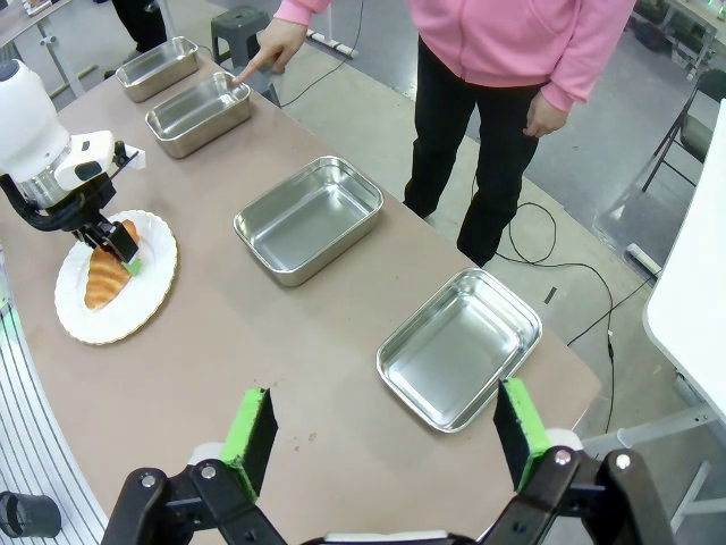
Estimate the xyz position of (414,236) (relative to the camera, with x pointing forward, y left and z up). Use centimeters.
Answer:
(58.0, -7.3, 6.3)

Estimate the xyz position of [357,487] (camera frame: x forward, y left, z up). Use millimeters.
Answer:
(423, 7, -234)

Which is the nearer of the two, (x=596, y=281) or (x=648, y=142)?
(x=596, y=281)

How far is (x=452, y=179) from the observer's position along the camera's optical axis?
184.4 centimetres

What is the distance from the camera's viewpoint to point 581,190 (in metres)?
1.837

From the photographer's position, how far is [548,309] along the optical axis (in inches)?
60.27

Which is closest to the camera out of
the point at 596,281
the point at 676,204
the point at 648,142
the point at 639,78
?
the point at 596,281

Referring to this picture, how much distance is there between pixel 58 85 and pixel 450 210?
3.101 meters

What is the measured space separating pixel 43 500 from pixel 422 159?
1345 millimetres

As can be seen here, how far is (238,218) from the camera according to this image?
53.2 centimetres

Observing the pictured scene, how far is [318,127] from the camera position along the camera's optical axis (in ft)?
6.646

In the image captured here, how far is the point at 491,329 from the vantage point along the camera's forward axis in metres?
0.514

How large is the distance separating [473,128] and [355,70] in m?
0.820

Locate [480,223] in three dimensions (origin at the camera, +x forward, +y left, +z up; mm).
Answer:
(1309, -386, 191)

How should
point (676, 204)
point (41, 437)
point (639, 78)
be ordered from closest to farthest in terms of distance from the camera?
point (41, 437) < point (676, 204) < point (639, 78)

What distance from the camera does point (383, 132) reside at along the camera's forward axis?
2.003 metres

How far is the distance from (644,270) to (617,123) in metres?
1.136

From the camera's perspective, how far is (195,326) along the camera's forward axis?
51.2 centimetres

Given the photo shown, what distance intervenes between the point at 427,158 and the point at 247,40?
135.4 centimetres

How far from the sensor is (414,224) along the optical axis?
58.8 centimetres

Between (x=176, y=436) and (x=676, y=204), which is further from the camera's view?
(x=676, y=204)

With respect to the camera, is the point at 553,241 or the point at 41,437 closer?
the point at 41,437

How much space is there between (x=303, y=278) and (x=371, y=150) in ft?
5.081
